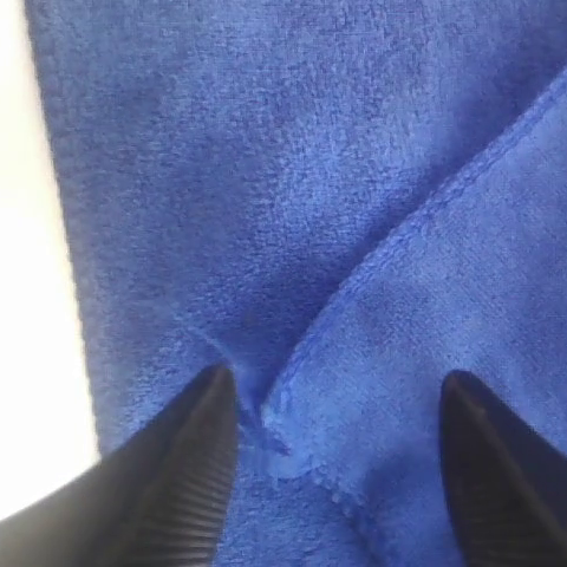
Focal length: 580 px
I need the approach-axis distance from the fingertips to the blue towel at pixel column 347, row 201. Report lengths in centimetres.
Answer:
4.2 centimetres
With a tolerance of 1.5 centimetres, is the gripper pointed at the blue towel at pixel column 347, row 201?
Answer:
No
